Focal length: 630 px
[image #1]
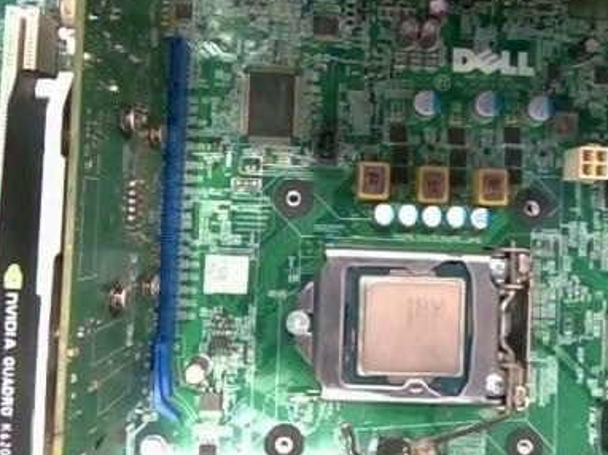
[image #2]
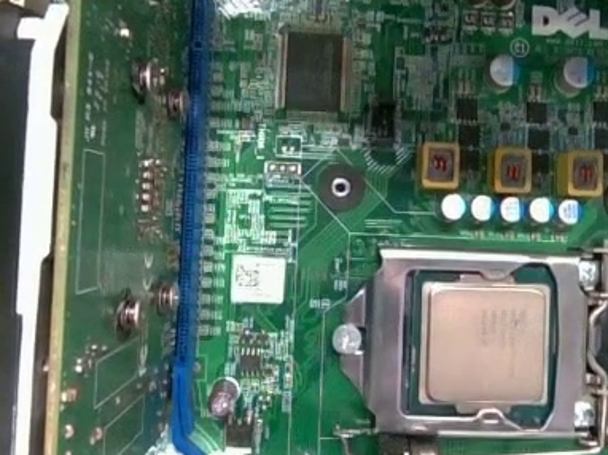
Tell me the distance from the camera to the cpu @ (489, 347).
15.4 centimetres
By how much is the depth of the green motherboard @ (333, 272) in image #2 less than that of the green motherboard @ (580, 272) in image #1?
3.5 centimetres
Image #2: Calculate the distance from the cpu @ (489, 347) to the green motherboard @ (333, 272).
4.3 centimetres
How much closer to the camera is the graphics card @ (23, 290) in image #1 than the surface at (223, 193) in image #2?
3.3 centimetres
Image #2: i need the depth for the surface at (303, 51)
15.9 centimetres
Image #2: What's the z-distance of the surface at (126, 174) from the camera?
11.0 centimetres
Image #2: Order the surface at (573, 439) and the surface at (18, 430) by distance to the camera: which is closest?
The surface at (18, 430)
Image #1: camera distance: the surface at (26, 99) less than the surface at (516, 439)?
Yes
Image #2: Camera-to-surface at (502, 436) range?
15.5 centimetres
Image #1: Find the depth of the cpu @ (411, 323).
19.0 centimetres
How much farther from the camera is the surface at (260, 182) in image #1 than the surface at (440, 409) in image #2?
4.1 centimetres
